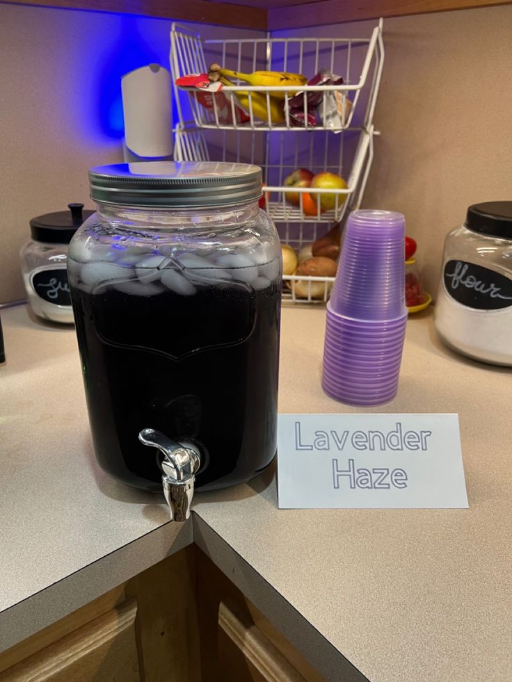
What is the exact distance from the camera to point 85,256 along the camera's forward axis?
45 centimetres

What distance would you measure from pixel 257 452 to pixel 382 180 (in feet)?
2.46

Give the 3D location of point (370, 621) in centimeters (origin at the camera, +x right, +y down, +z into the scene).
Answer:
(9, 22, 41)

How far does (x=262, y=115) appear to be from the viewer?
94cm

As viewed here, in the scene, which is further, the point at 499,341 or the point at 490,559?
the point at 499,341

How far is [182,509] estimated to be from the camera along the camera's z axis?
0.46 meters

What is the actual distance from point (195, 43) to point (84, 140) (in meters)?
0.30

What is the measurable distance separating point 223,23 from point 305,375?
0.82 meters

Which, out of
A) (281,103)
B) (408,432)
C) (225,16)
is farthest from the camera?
(225,16)

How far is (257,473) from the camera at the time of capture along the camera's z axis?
0.54 metres

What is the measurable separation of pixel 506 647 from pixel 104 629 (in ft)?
1.22

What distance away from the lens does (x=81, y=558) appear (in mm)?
463

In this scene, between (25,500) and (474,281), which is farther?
(474,281)

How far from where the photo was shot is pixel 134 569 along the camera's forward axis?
0.49m

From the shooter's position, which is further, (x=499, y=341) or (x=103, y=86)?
(x=103, y=86)

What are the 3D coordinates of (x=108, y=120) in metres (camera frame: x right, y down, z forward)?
(-0.29, -0.43, 1.04)

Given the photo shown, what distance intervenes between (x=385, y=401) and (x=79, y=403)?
15.8 inches

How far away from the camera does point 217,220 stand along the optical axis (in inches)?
17.9

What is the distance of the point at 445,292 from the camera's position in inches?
32.1

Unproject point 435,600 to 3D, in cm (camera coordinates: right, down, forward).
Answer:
(14, 21, 43)

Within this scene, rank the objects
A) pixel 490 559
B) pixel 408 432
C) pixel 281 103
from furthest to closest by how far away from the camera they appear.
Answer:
pixel 281 103, pixel 408 432, pixel 490 559

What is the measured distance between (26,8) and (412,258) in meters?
0.78

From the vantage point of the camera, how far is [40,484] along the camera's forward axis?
0.55m
